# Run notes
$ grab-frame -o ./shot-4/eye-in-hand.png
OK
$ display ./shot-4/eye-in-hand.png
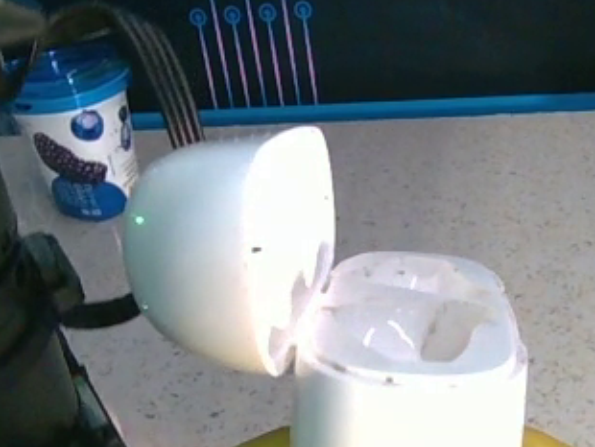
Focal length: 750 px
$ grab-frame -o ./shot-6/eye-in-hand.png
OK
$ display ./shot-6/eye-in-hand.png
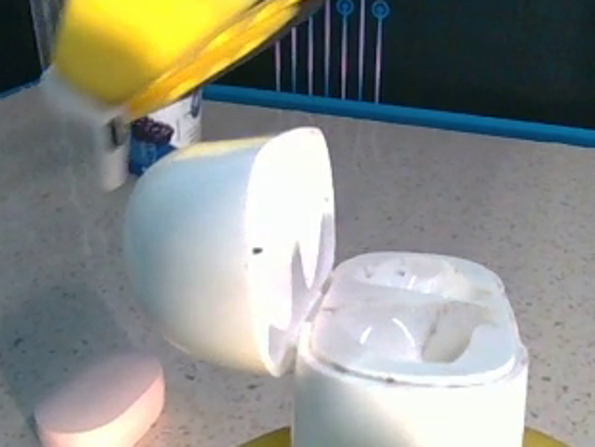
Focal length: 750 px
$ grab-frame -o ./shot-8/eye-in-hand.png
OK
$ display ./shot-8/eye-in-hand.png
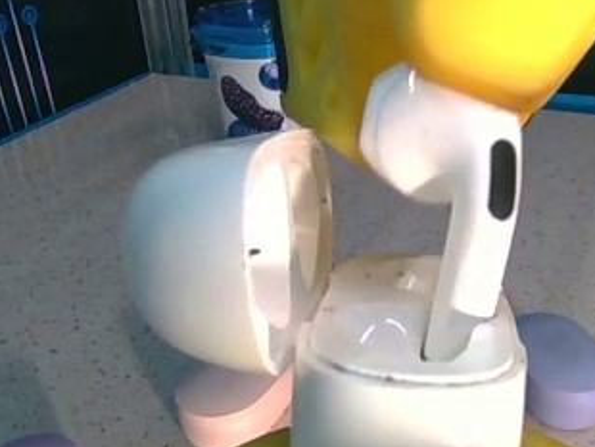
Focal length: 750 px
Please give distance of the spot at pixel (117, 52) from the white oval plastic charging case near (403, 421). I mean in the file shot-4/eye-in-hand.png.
54.5 cm
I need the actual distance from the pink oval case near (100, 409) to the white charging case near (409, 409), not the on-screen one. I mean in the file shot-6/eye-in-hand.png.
28.2 cm
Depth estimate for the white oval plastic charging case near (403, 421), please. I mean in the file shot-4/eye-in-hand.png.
5.6 cm
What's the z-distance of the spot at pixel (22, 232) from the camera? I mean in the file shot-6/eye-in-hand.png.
51.2 cm
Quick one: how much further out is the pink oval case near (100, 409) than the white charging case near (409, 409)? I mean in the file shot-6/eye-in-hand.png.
26.1 cm
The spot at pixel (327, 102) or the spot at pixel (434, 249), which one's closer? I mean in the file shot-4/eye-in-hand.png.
the spot at pixel (434, 249)
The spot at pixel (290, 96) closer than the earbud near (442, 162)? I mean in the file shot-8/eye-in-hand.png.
nope
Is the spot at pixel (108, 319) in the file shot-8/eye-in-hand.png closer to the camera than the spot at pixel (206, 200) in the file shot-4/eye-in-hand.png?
nope
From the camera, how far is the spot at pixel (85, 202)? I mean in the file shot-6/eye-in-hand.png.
55.2 cm
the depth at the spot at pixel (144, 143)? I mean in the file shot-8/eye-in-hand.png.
64.9 cm
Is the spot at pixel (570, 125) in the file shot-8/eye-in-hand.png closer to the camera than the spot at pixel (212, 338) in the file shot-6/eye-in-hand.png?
nope
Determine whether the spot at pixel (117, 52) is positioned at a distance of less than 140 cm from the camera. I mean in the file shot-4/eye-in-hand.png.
yep
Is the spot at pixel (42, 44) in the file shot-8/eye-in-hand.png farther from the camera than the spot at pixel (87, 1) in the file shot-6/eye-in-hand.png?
yep
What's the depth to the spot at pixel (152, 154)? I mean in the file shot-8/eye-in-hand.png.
62.5 cm
